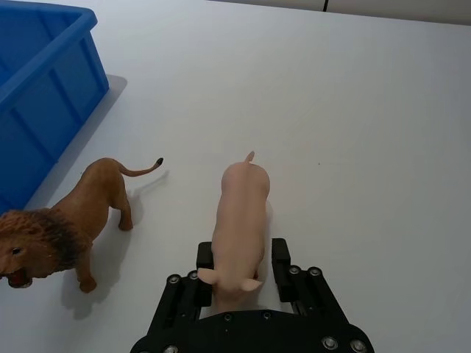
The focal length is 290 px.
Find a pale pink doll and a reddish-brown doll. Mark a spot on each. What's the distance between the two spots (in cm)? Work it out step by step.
Pale pink doll: at (241, 209), depth ≈ 16.6 cm
Reddish-brown doll: at (81, 212), depth ≈ 15.0 cm
Offset across the image ≈ 8.4 cm
Depth offset = 16.6 - 15.0 = 1.6 cm
Distance = √(offset across the image² + depth offset²) = √(8.4² + 1.6²) = 8.6 cm
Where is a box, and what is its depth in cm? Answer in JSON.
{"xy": [43, 89], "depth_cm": 20.5}
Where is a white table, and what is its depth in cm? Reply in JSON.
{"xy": [353, 109], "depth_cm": 27.6}
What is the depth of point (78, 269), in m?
0.16
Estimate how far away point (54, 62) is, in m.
0.21
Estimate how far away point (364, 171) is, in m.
0.23
